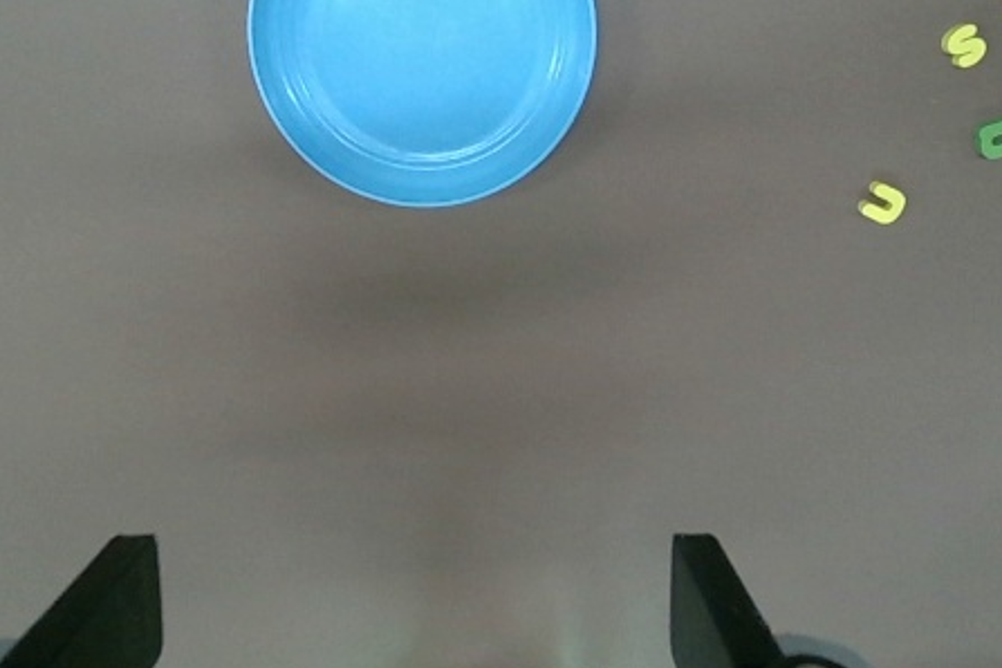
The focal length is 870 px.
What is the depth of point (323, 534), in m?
0.62
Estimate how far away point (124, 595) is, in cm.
13.5
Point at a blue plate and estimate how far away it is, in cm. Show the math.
Location: (424, 12)
Opposite edges: (249, 30), (595, 30)
Span in the image = 595 - 249 = 346 px
Actual span ~ 19.6 cm
Depth = focal length * actual span / span in the image = 870 * 19.6 / 346 = 49.3 cm
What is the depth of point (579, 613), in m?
0.65
